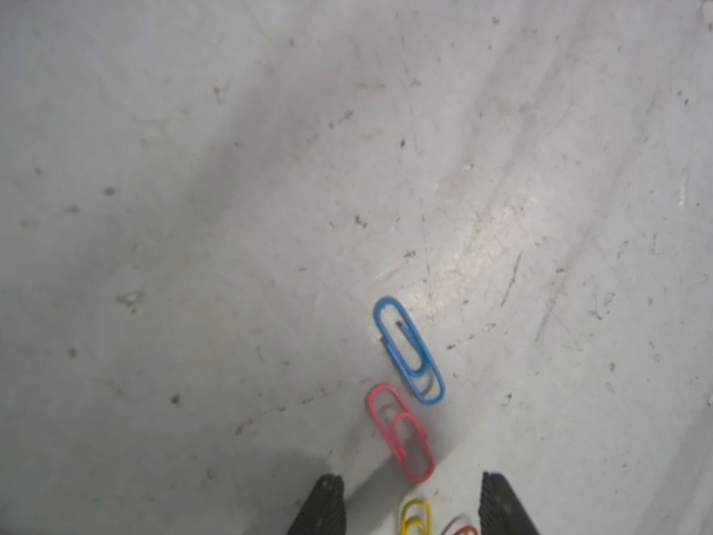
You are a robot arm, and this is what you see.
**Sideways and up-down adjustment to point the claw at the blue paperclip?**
Right by 1cm, up by 2cm

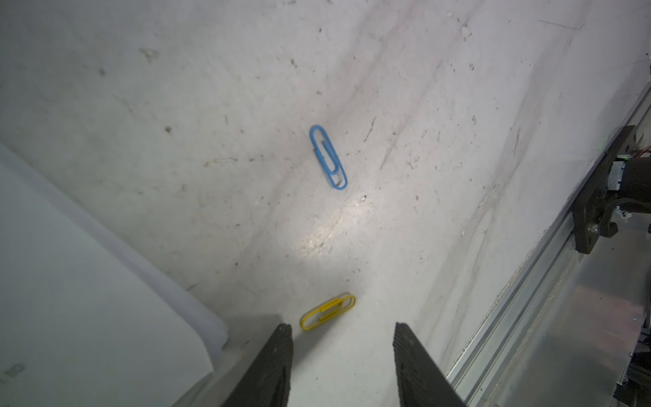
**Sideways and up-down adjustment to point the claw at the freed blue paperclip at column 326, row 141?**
Left by 0cm, up by 7cm

